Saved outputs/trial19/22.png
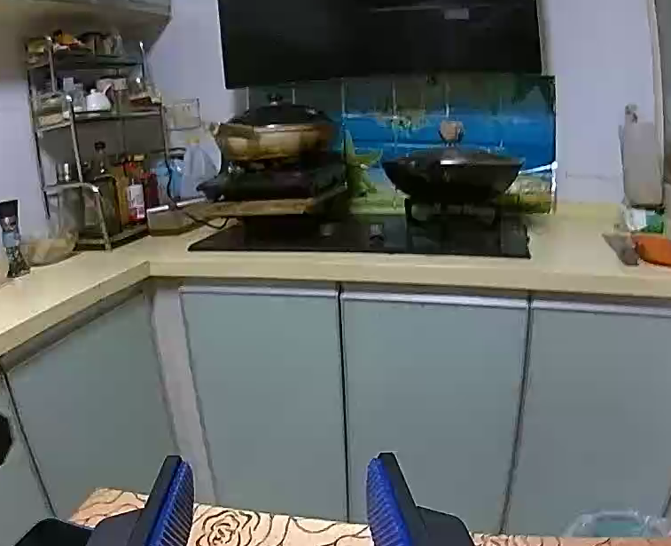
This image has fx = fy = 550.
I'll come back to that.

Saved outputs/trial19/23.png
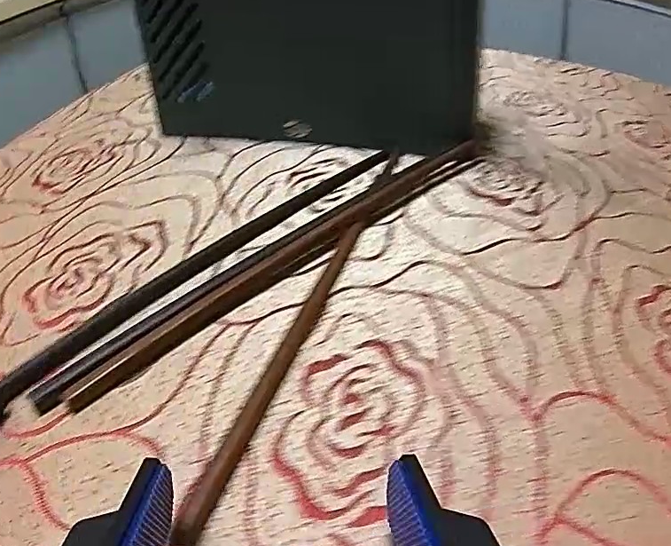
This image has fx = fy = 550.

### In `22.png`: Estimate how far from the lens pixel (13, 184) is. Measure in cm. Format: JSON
{"estimate_cm": 121}

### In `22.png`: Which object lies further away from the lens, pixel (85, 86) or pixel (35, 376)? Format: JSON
{"estimate": "pixel (85, 86)"}

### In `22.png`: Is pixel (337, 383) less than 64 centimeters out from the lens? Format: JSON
{"estimate": false}

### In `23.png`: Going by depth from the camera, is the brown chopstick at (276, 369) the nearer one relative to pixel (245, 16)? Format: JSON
{"estimate": true}

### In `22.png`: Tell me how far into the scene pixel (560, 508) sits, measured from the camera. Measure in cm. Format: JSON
{"estimate_cm": 105}

